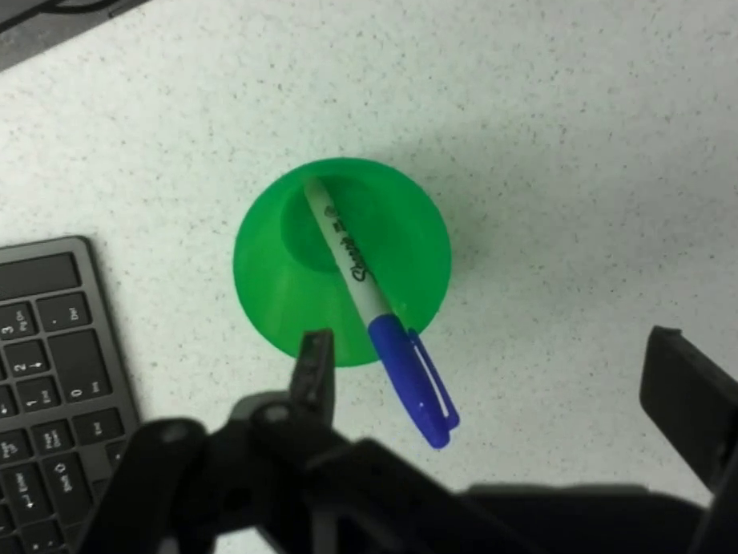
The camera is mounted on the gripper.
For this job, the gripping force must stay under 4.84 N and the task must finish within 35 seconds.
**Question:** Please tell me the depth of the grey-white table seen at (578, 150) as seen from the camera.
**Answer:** Approximately 0.287 metres.

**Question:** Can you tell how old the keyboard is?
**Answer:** No, I can't tell its age.

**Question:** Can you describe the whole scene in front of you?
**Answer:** I'm looking down at a speckled, pale table with a green cup on it, and a Sharpie marker with a blue cap is resting inside the cup. Part of a dark keyboard is visible on the left. My dark gripper parts show along the bottom and right edges.

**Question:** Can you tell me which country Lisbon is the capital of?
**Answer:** Lisbon is the capital of Portugal.

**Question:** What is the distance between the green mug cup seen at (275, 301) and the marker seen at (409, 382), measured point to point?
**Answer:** Approximately 0.074 metres.

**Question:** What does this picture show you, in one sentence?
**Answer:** It shows a blue-capped Sharpie leaning in a green cup on a speckled light table, with part of a dark keyboard to the left.

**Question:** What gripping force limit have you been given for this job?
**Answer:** My gripping force must stay under 4.84 N.

